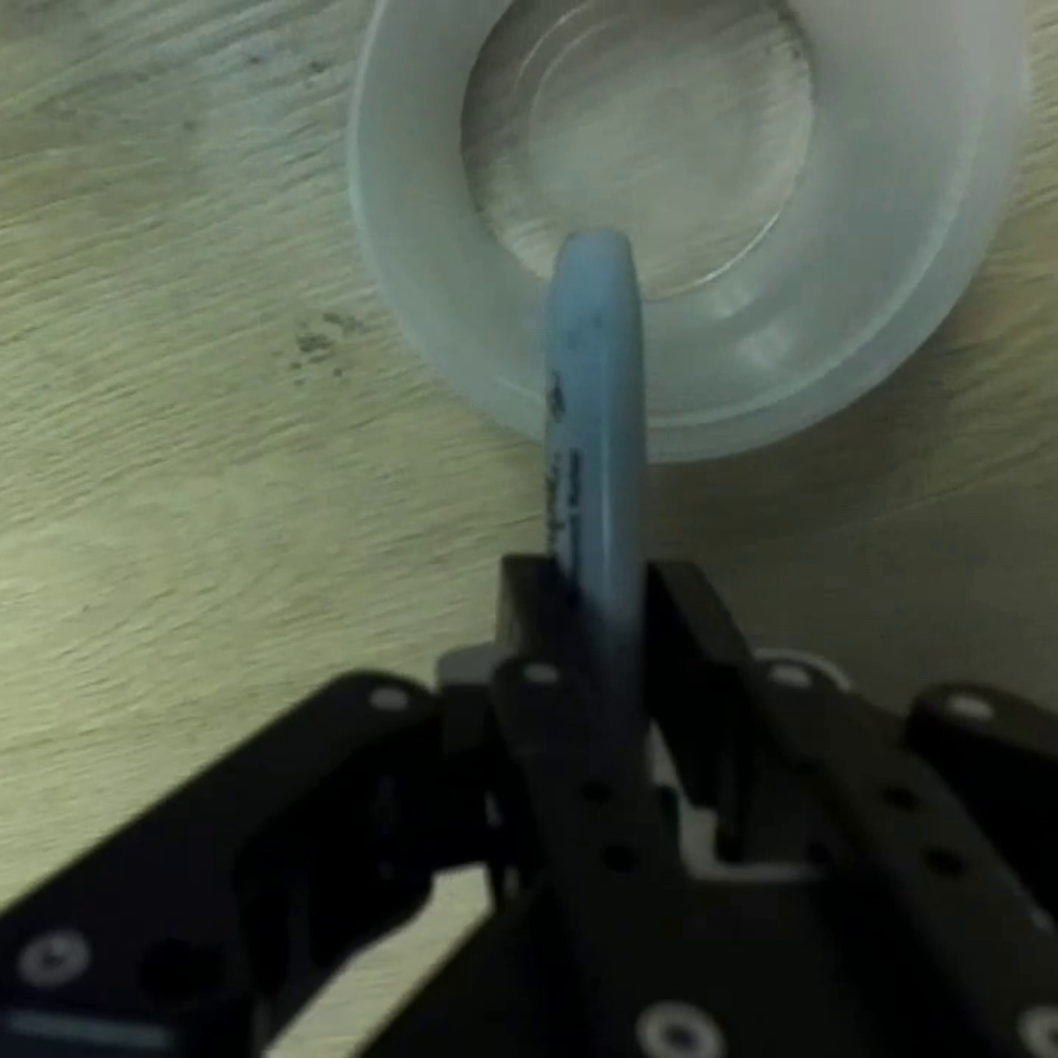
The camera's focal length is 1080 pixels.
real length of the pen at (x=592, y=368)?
roughly 6.6 cm
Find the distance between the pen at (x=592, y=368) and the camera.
roughly 16.1 cm
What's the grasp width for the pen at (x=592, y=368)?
roughly 1.5 cm
